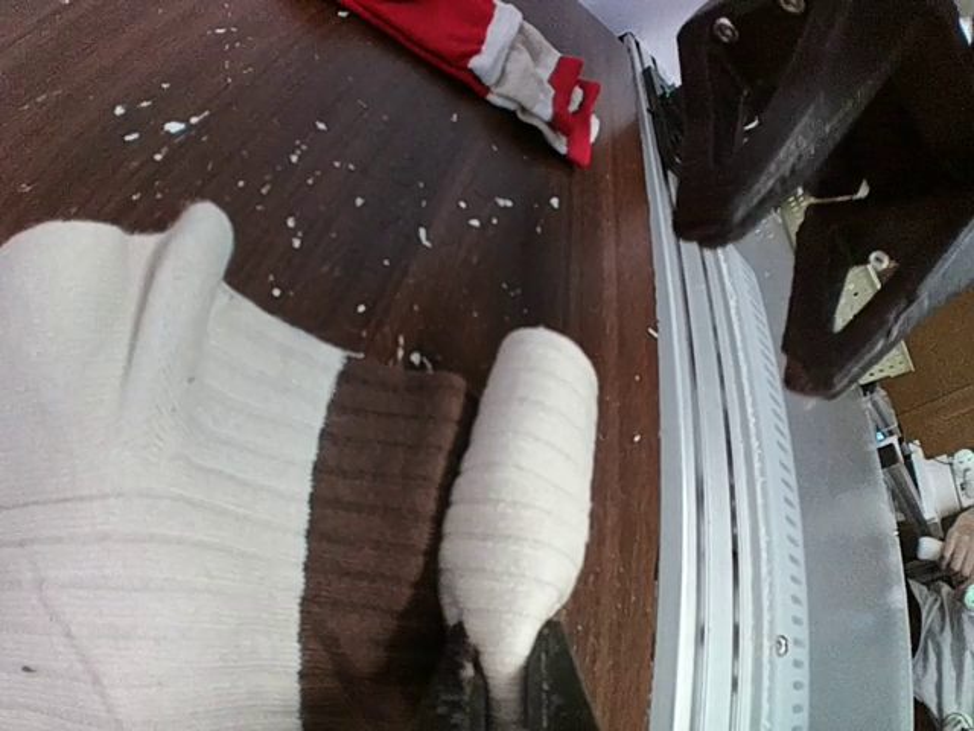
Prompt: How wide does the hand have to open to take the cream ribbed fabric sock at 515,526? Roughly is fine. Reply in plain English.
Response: The estimated width of the cream ribbed fabric sock at 515,526 is 3 centimetres.

